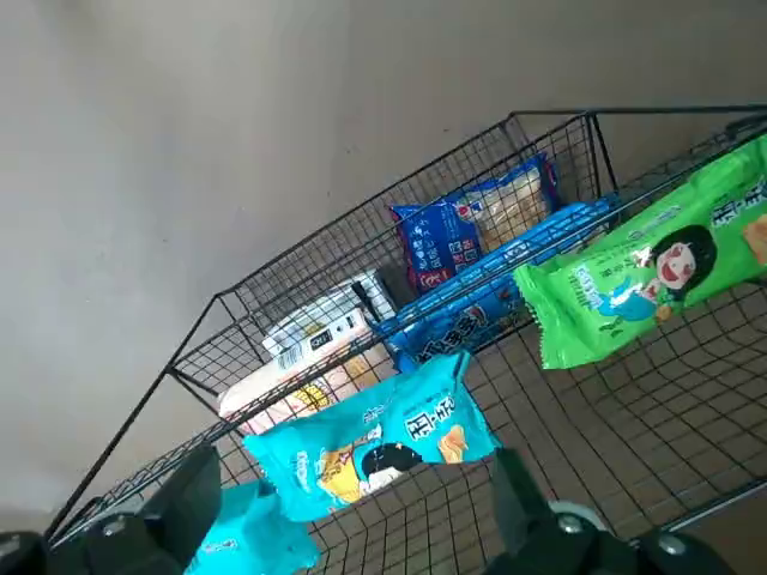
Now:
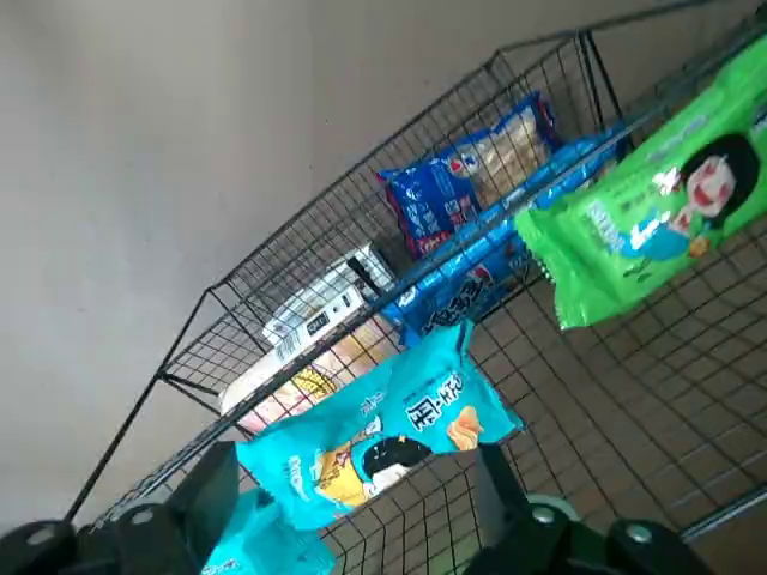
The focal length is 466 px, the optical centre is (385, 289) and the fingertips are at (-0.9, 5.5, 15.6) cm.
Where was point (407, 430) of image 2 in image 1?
[404, 439]
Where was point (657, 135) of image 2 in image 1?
[638, 217]
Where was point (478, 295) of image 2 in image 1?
[472, 331]
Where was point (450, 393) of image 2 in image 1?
[443, 411]
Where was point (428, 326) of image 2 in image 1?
[422, 354]
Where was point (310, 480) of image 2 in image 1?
[314, 474]
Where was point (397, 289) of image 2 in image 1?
[400, 318]
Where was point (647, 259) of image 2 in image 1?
[620, 318]
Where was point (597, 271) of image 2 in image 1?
[578, 323]
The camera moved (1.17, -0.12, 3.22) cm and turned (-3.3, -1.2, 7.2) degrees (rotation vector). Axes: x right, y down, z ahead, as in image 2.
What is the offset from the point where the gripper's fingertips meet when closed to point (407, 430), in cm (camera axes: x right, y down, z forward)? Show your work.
Same point in image 1: (404, 439)
Lens distortion: small
Without the rotation = (404, 439) rotated by (3.3, 1.2, -7.2) degrees = (430, 406)
Disparity in y = 406 − 430 = -24 px
Pixels from centre = 406 − 289 = 117 px
Depth = (focal length × move down − pixels from centre × move ahead) / disparity = (466 × (-0.12) − 117 × 3.22) / (-24) = (-55.92 − 376.74) / (-24) = -432.66 / (-24) = 18.0 cm
Right of the camera = (x − centre x) × depth / focal length = (407 − 385) × 18.0 / 466 = 0.8 cm
Down from the camera = (y − centre y) × depth / focal length = (430 − 289) × 18.0 / 466 = 5.4 cm
From the fingertips = (right, down, depth) − fingertips = (0.8, 5.4, 18.0) − (-0.9, 5.5, 15.6) = (1.7, -0.1, 2.4) cm
If I closed now, would that point be between the fingertips? no
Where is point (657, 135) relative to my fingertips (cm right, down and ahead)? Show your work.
Same point in image 1: (638, 217)
Lens distortion: small
Without the rotation = (638, 217) rotated by (3.3, 1.2, -7.2) degrees = (641, 156)
Disparity in y = 156 − 135 = 21 px
Pixels from centre = 156 − 289 = -133 px
Depth = (focal length × move down − pixels from centre × move ahead) / disparity = (466 × (-0.12) − (-133) × 3.22) / 21 = (-55.92 − (-428.26)) / 21 = 372.34 / 21 = 17.7 cm
Right of the camera ≈ 10.5 cm
Down from the camera ≈ -5.9 cm
From the fingertips = (right, down, depth) − fingertips = (10.5, -5.9, 17.7) − (-0.9, 5.5, 15.6) = (11.4, -11.4, 2.1) cm
If I closed now, would that point be between the fingertips? no
